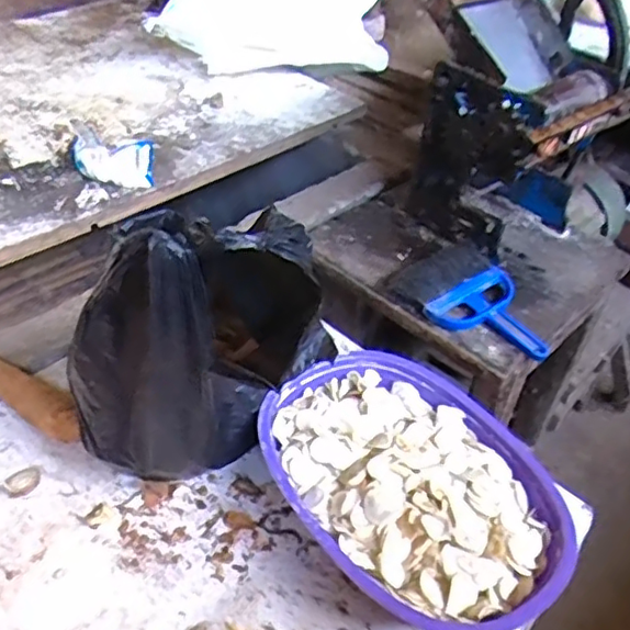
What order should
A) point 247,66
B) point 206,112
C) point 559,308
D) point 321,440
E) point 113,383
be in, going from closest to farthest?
point 113,383, point 321,440, point 559,308, point 206,112, point 247,66

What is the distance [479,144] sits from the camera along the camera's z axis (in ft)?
2.71

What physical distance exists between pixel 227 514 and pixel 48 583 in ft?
0.54

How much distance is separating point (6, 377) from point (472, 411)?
0.49 meters

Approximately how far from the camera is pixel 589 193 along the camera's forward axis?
3.956ft

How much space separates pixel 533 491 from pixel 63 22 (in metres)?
1.47

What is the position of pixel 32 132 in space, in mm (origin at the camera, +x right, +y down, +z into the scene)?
(-477, -308, 1121)

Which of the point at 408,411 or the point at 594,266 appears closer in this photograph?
the point at 408,411

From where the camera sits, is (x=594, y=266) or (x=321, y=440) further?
(x=594, y=266)

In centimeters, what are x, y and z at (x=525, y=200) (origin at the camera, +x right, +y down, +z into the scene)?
(32.4, -17.7, 102.4)

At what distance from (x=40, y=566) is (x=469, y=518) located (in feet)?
1.25

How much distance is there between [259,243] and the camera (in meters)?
0.45

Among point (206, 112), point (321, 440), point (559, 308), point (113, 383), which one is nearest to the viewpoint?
point (113, 383)

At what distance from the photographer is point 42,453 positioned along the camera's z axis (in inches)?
26.76

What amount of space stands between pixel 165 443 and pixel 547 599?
1.081 feet

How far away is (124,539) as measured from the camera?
612 millimetres

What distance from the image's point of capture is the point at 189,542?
61.3 centimetres

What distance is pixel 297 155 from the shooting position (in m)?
1.24

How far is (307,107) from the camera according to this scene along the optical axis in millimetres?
1315

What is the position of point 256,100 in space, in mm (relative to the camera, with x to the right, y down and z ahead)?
(-115, -420, 1302)

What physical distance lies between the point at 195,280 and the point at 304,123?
2.739 ft

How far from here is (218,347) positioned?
75.0 cm

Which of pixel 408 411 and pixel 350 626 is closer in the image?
pixel 350 626
